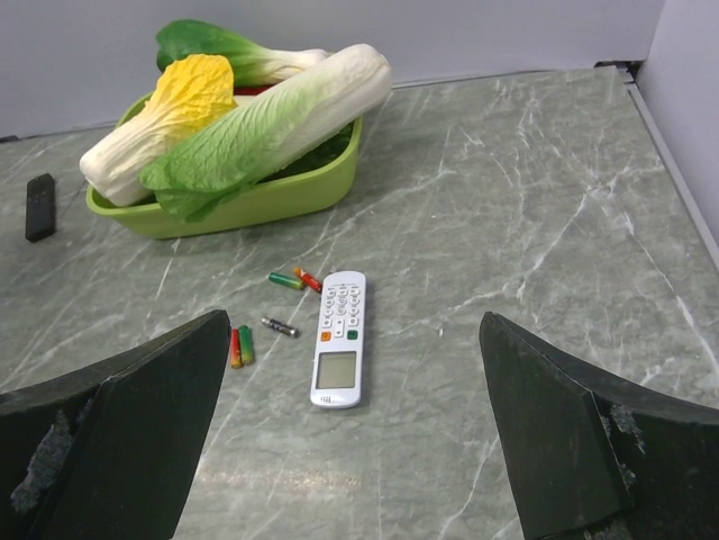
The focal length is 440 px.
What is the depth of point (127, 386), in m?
0.088
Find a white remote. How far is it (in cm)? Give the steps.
Location: (335, 388)
Edge pixels: (317, 337), (363, 341)
Apparent span = sqrt((363 - 317)^2 + (341 - 337)^2) = 46 px
True span ≈ 4.5 cm
Depth = focal length * true span / apparent span = 440 * 4.5 / 46 = 43.0 cm
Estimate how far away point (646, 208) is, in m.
0.476
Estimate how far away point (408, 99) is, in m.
0.675
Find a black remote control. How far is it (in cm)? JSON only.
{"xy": [41, 188], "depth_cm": 70.4}
